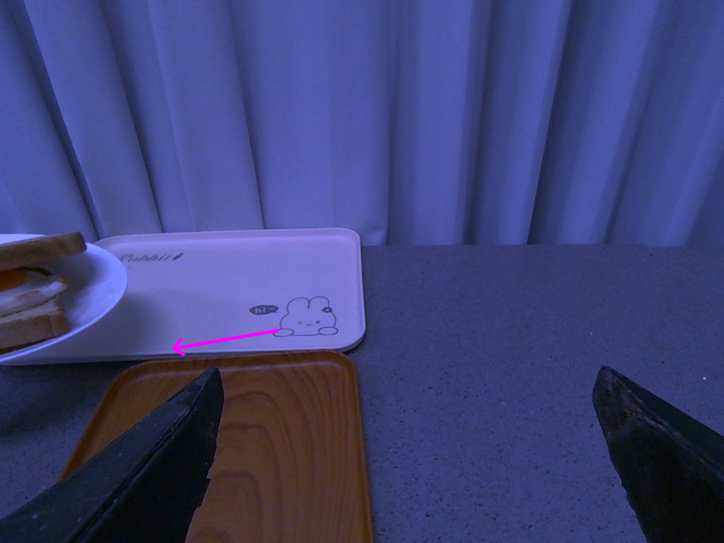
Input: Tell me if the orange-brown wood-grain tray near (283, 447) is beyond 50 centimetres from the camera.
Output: nope
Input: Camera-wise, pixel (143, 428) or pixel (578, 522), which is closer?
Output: pixel (143, 428)
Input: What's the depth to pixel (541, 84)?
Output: approximately 54.6 centimetres
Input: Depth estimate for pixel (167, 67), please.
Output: approximately 51.5 centimetres
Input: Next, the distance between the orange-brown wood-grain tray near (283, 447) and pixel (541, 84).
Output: approximately 50.2 centimetres
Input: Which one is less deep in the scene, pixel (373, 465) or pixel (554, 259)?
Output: pixel (373, 465)
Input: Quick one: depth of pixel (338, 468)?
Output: approximately 33.4 centimetres
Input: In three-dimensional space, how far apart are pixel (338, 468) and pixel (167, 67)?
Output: approximately 47.3 centimetres
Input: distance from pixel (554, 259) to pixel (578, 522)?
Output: approximately 37.7 centimetres
